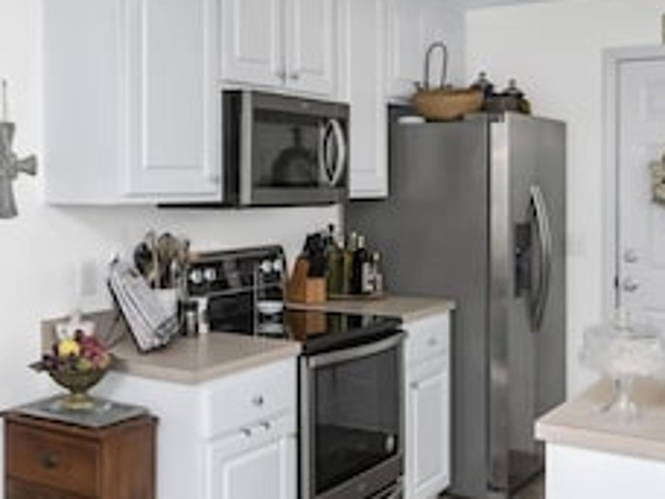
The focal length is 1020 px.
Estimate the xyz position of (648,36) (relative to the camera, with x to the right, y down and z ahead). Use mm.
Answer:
(1492, -1024, 5035)

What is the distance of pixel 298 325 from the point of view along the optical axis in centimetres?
398

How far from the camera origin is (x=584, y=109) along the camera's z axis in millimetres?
5186

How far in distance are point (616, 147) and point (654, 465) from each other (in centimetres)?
310

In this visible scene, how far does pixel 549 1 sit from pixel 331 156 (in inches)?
69.3

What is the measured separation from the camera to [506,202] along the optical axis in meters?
4.52

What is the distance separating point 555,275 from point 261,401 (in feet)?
7.35

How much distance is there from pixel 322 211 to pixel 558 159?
3.85ft

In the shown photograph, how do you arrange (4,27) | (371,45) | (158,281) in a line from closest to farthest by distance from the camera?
(4,27), (158,281), (371,45)

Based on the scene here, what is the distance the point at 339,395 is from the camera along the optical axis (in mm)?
3706

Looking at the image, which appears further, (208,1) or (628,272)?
(628,272)

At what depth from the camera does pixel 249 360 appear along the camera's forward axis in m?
3.20

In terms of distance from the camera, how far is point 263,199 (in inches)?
147

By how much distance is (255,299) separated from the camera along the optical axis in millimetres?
4300

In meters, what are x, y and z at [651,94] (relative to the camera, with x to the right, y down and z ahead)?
(1.51, -0.75, 5.07)

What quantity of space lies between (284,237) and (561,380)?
1596 millimetres

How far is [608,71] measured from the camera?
5.13 meters

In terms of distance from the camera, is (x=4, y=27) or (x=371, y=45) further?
(x=371, y=45)

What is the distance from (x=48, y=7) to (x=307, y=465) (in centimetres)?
175

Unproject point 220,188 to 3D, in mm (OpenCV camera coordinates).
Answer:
(-401, -217, 3548)

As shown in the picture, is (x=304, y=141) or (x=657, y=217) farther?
(x=657, y=217)

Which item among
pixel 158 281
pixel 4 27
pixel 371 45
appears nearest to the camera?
pixel 4 27

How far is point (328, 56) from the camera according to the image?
418cm
